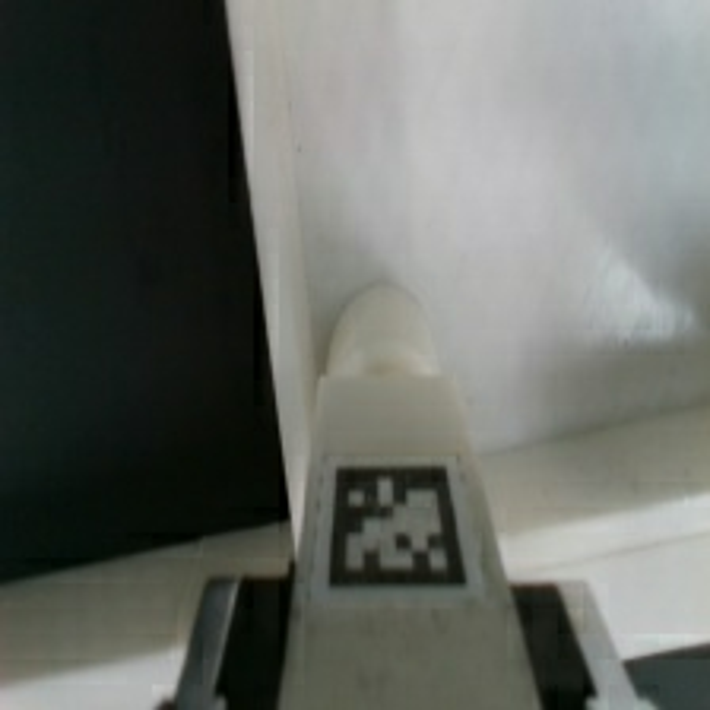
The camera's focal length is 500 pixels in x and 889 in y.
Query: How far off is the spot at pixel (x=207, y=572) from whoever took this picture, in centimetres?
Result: About 15.5 cm.
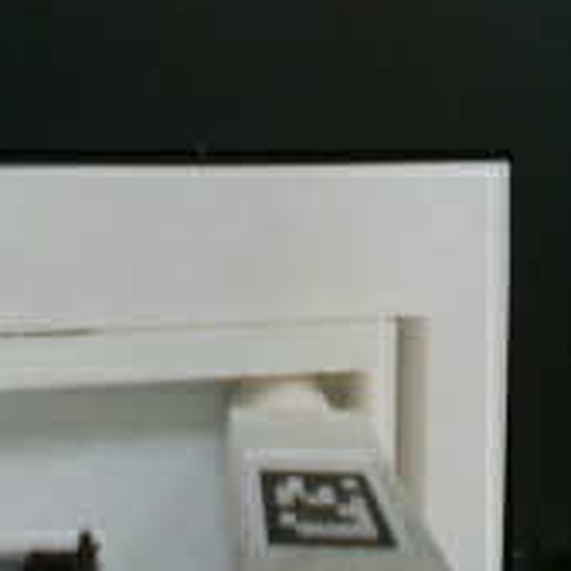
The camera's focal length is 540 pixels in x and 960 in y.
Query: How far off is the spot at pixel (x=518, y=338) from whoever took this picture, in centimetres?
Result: About 16.5 cm.
